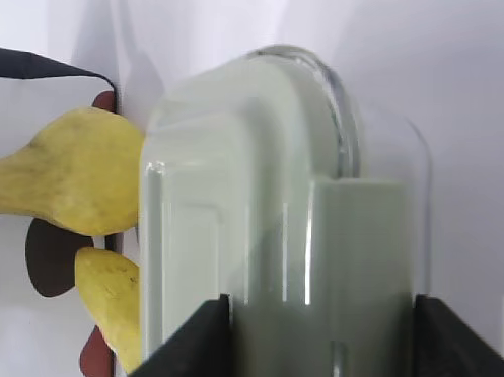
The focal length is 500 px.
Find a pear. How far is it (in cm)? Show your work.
Position in the image: (73, 177)
Edge pixels: (65, 228), (73, 110)
Size in pixels = sqrt((73 - 65)^2 + (228 - 110)^2) = 118 px
Real size ≈ 6.9 cm
Depth = focal length * real size / size in pixels = 500 * 6.9 / 118 = 29.2 cm
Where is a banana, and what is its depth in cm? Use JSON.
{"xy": [104, 274], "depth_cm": 29.2}
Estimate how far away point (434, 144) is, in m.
0.158
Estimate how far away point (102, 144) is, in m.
0.285
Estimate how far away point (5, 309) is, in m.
0.312
